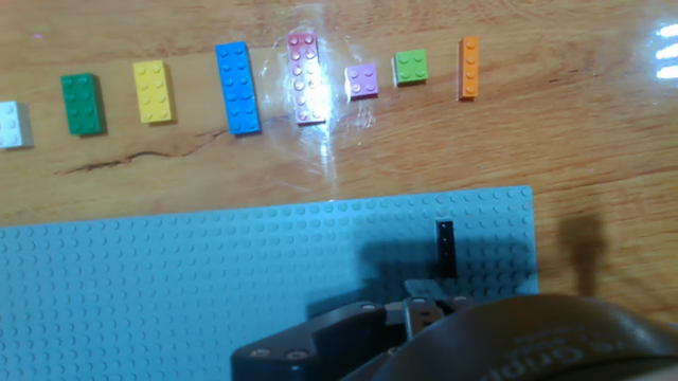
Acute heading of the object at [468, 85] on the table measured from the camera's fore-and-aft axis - 3 degrees
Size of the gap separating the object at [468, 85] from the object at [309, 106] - 7.4 centimeters
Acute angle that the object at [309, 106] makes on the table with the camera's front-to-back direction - 2 degrees
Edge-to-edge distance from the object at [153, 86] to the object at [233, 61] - 2.7 centimeters
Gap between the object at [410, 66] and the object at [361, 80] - 1.1 centimeters
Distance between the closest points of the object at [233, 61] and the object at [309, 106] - 2.0 centimeters
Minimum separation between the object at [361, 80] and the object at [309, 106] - 1.3 centimeters
